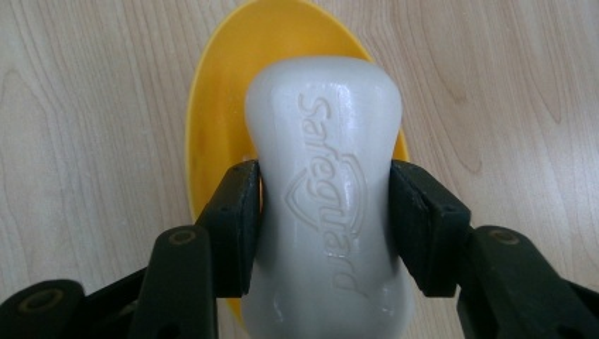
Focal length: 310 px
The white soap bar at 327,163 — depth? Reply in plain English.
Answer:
The image puts the white soap bar at 327,163 at a depth of 74 mm.
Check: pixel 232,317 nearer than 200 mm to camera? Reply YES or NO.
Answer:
YES
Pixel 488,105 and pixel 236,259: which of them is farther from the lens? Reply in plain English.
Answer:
Comparing how far pixel 488,105 and pixel 236,259 are from the camera, the farther is pixel 488,105.
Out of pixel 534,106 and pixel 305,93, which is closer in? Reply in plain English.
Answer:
Between pixel 534,106 and pixel 305,93, the one that comes first in depth is pixel 305,93.
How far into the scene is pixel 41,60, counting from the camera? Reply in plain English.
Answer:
Pixel 41,60 sits 142 mm from the camera.
